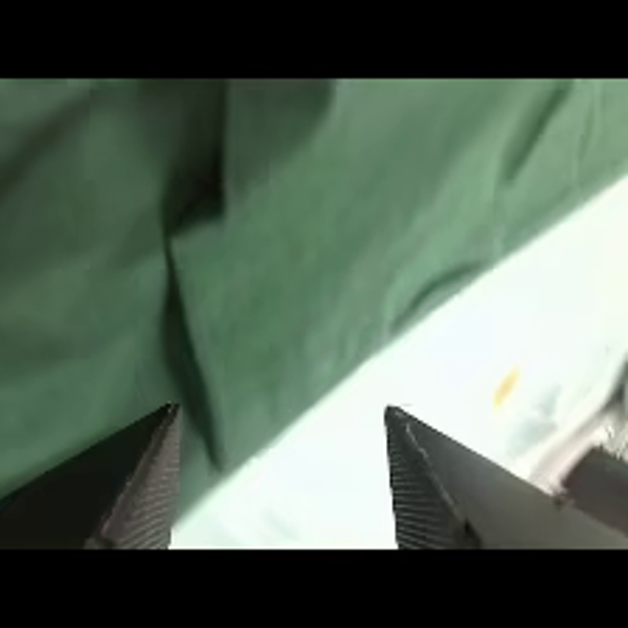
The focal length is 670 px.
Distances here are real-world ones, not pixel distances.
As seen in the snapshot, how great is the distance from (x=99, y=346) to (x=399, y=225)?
137 millimetres

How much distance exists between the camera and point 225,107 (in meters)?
0.18

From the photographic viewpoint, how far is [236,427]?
254 mm

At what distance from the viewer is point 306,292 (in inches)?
9.77

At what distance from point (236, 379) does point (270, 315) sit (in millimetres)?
26

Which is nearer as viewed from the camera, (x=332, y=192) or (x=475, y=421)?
(x=332, y=192)

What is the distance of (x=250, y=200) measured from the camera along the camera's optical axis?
0.21 meters

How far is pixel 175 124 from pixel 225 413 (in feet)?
0.36

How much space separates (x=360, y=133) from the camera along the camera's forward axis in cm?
22.9

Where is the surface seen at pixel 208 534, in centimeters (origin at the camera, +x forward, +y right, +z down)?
(27.4, -3.4, 8.5)

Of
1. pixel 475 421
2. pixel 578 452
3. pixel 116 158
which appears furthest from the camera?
pixel 578 452

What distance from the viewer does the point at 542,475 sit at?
0.65 m

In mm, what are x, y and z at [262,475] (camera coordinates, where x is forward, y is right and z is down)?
(284, -13, 64)

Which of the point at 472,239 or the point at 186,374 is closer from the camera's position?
the point at 186,374

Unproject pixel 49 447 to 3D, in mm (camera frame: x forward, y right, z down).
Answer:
(191, -69, 35)

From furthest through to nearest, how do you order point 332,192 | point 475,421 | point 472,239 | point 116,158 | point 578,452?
point 578,452, point 475,421, point 472,239, point 332,192, point 116,158

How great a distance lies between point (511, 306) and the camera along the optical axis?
40.9 cm

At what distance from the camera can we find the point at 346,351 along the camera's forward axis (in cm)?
28.8

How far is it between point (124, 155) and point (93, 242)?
0.077ft

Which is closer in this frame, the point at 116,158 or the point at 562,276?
the point at 116,158

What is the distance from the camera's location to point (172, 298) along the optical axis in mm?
202

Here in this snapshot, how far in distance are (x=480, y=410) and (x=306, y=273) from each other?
0.25 meters

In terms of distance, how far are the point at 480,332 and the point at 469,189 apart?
113mm
